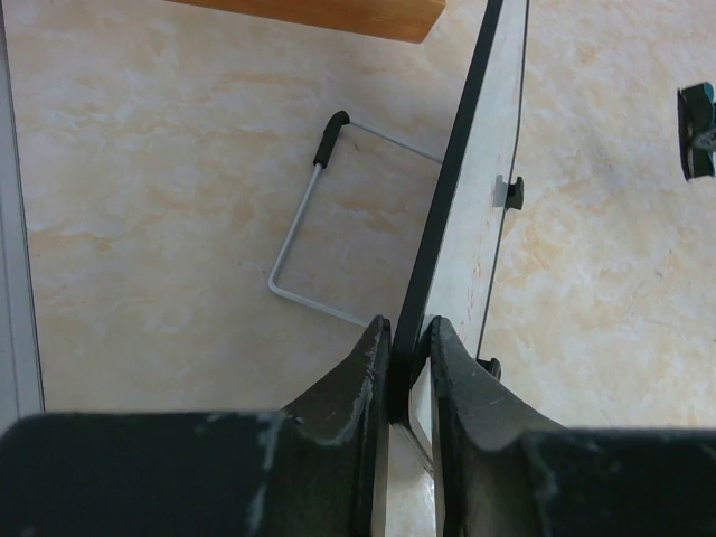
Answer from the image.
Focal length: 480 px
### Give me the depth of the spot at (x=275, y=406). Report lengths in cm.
~28.6cm

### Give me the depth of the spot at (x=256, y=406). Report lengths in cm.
~28.3cm

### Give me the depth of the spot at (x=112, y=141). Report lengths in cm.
~30.8cm

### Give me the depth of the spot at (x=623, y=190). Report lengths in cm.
~48.2cm

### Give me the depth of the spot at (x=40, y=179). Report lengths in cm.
~28.6cm

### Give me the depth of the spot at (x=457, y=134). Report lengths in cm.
~13.6cm

